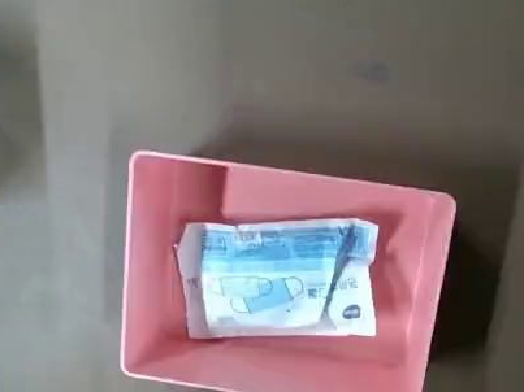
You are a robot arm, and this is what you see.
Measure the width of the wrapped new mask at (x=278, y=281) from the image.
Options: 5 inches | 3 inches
5 inches
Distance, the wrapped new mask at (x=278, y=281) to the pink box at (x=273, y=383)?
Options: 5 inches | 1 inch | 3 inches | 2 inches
5 inches
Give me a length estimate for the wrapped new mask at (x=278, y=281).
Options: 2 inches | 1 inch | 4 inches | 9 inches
9 inches
